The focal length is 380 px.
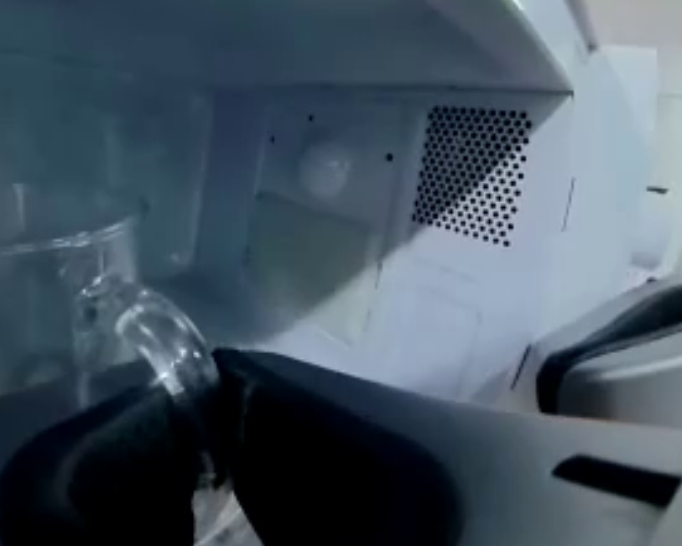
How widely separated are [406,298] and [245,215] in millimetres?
146

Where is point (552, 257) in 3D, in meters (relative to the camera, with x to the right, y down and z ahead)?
(0.094, -0.003, 0.172)

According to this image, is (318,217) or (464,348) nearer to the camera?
(464,348)

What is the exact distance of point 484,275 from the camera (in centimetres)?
18.9

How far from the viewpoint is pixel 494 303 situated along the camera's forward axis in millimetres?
189

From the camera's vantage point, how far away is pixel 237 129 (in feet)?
0.917

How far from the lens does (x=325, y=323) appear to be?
258 mm

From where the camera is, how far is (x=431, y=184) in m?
0.195

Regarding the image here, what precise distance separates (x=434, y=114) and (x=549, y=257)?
8.5cm

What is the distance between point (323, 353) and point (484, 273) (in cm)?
12.2

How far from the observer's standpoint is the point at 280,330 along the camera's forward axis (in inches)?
11.39

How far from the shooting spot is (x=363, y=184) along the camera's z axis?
0.219m

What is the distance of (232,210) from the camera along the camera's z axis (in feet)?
0.993

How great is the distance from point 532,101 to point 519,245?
62mm

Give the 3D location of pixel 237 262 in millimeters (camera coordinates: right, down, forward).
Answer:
(-84, -7, 311)

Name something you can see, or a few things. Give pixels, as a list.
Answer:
- handle (159, 340)

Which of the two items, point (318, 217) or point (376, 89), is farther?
point (318, 217)

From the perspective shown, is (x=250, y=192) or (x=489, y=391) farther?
(x=250, y=192)
